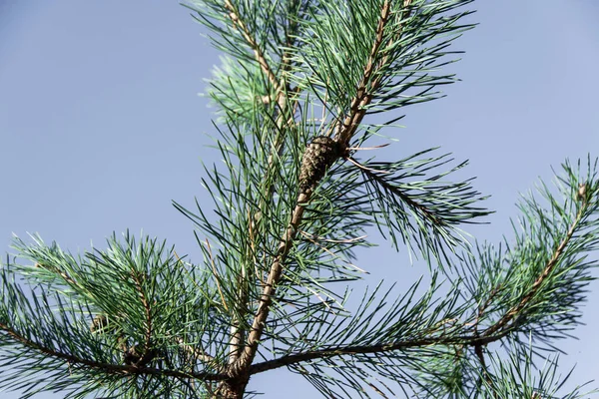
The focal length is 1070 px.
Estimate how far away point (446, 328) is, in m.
0.83
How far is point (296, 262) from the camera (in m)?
0.78
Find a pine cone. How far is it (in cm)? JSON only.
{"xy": [316, 162], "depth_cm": 73.8}
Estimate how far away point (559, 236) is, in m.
1.04
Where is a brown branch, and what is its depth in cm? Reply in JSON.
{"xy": [369, 349], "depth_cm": 79.8}
